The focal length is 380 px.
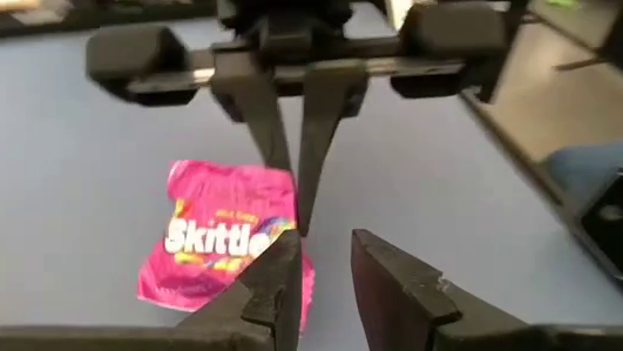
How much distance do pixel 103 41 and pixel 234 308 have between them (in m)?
0.16

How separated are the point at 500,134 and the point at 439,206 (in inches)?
3.76

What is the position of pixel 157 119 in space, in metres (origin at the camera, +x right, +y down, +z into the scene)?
(-0.133, -0.049, 0.323)

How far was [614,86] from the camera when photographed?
1.88m

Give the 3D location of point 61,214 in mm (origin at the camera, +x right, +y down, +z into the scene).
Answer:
(-167, 26, 242)

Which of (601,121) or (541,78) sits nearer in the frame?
(601,121)

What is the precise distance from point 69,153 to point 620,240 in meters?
0.36

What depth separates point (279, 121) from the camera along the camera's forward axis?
0.18m

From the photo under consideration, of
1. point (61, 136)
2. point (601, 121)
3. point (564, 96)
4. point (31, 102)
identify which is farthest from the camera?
point (564, 96)

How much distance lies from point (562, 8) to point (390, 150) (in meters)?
3.03

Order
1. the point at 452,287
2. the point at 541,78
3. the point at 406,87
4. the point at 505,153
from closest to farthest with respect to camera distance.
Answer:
the point at 452,287
the point at 406,87
the point at 505,153
the point at 541,78

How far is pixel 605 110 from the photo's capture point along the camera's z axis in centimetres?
173.3

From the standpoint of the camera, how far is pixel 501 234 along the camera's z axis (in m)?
0.23

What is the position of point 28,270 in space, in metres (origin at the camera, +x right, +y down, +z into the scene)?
(-0.165, 0.055, 0.209)

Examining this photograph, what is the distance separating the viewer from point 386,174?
0.879 ft

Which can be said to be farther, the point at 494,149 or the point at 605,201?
the point at 494,149

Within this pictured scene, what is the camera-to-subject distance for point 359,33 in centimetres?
44.5

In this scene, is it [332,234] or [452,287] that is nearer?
[452,287]

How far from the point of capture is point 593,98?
180.8 centimetres

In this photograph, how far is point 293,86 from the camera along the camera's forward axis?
7.45 inches

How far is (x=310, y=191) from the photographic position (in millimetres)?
178

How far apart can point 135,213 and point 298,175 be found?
129 mm

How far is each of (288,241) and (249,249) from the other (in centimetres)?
5.9
